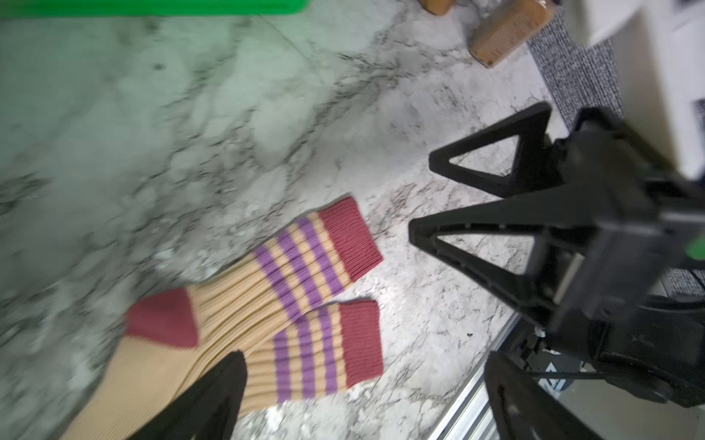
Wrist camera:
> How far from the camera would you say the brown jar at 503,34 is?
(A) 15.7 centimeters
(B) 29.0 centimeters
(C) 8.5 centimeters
(B)
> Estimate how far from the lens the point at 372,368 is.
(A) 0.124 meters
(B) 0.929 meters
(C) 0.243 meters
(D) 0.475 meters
(C)
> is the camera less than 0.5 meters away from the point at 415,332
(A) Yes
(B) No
(A)
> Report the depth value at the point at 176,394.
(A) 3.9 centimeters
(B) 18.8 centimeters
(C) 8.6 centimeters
(B)
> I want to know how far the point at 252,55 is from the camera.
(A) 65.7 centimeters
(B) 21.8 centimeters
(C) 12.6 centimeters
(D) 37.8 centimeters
(B)
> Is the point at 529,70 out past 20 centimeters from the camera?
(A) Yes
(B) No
(A)
